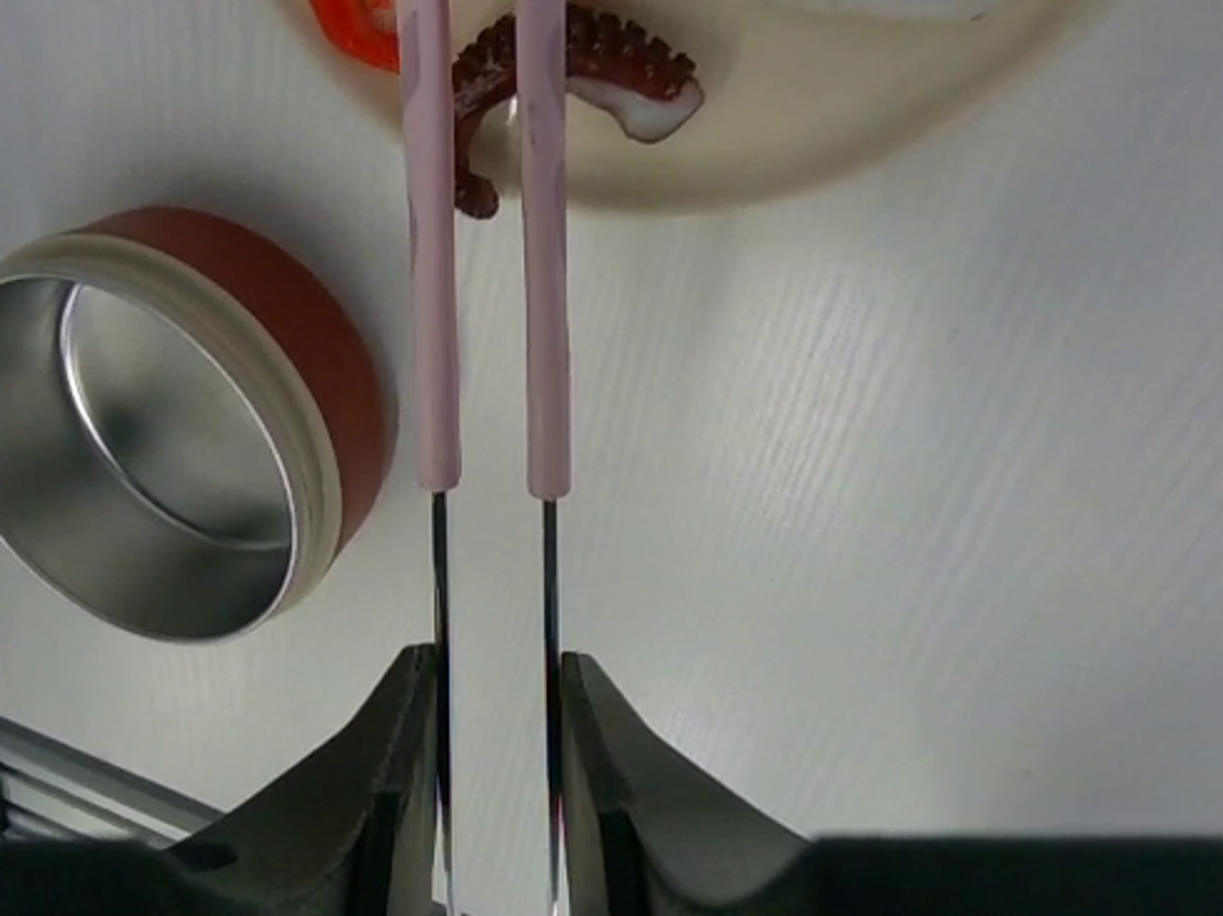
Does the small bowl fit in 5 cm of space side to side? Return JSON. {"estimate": false}
